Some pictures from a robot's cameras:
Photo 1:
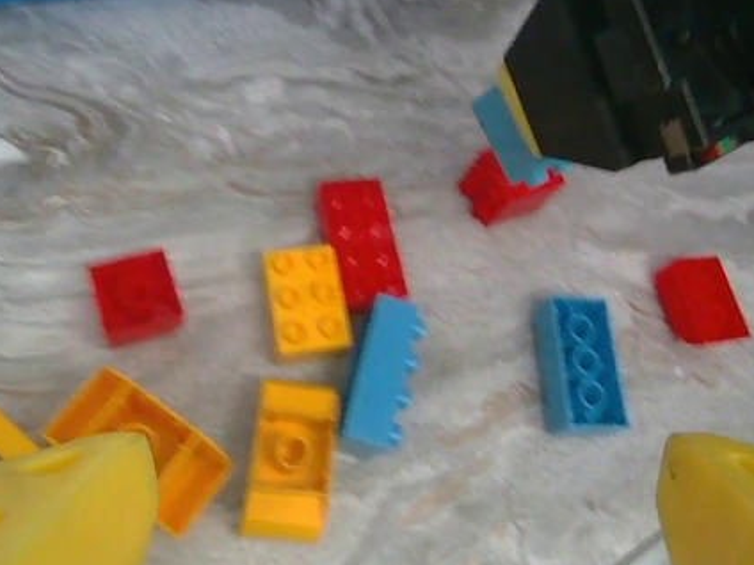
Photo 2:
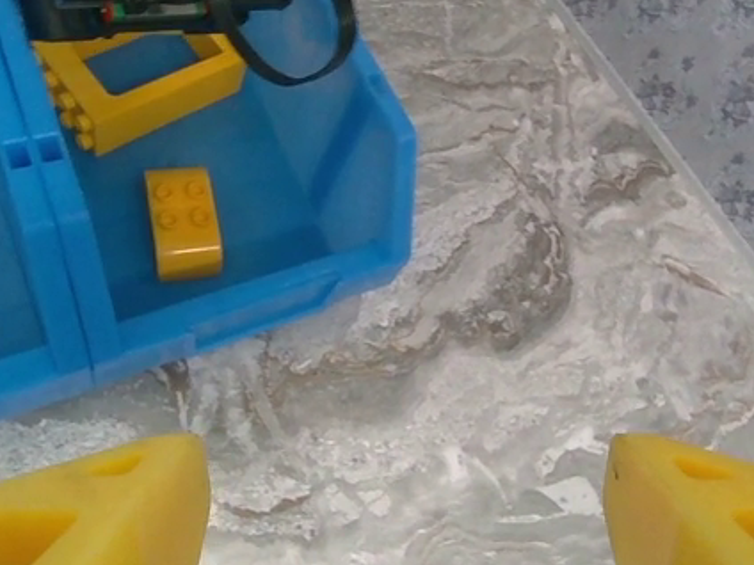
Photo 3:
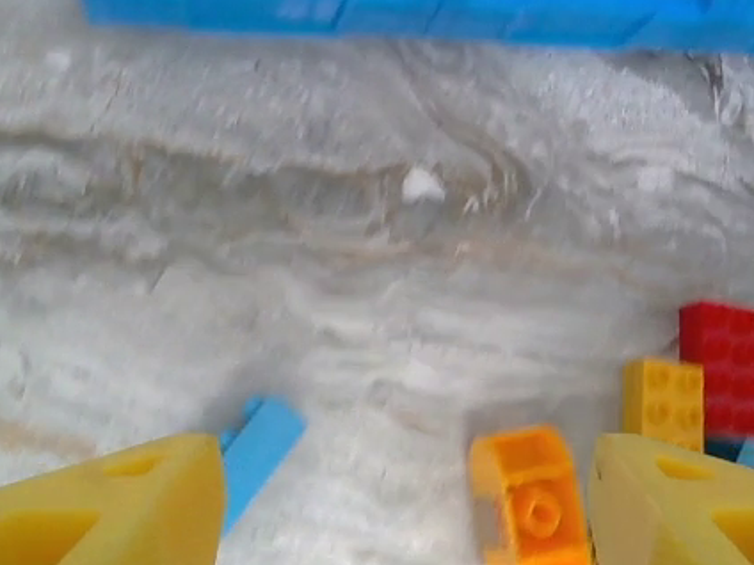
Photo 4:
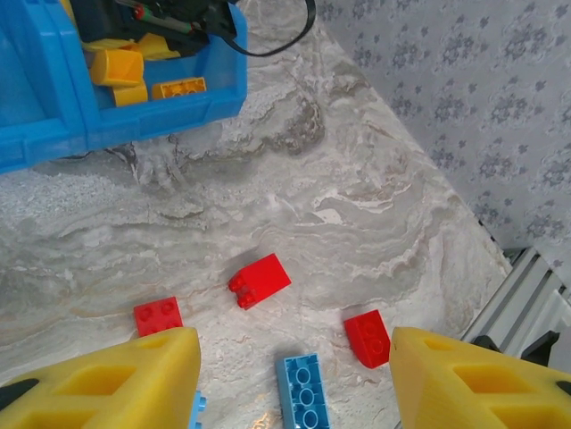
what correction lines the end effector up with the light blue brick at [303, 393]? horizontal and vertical right: 0.3 inches, down: 7.3 inches
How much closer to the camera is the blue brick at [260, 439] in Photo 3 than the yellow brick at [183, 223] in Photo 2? 3.6 inches
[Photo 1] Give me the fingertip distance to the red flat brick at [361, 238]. 9.4 inches
